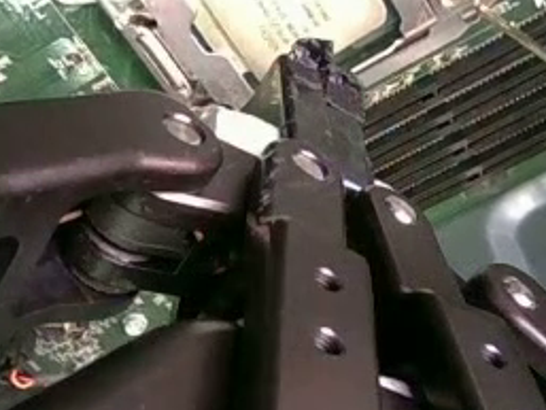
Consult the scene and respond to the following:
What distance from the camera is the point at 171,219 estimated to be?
111 mm

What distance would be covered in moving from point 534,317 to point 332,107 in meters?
0.05

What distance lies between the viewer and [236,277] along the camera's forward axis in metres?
0.11

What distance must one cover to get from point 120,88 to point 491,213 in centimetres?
11.4

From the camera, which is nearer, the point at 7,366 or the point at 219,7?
the point at 219,7

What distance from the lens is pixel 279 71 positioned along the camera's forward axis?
0.517ft

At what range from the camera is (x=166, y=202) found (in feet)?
0.36

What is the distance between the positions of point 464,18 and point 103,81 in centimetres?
9.8

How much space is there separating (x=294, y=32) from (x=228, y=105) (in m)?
0.03

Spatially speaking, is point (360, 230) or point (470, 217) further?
point (470, 217)

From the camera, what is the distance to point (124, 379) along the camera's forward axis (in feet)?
0.25

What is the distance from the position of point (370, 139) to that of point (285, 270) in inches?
5.96

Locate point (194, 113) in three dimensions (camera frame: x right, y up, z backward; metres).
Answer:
(-0.011, 0.013, -0.117)

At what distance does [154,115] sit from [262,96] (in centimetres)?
5.5

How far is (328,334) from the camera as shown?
0.09m

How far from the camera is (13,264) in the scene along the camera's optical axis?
9.7cm

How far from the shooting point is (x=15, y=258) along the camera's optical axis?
0.316 ft

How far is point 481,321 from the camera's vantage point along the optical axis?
10.3 cm

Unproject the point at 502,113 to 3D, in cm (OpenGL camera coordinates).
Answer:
(6.4, 2.6, -23.5)

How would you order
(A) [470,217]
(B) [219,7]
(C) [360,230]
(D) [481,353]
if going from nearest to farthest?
(D) [481,353] → (C) [360,230] → (B) [219,7] → (A) [470,217]

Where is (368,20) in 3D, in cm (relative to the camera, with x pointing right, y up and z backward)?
(2.4, 4.7, -21.2)

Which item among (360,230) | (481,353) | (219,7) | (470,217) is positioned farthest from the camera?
(470,217)
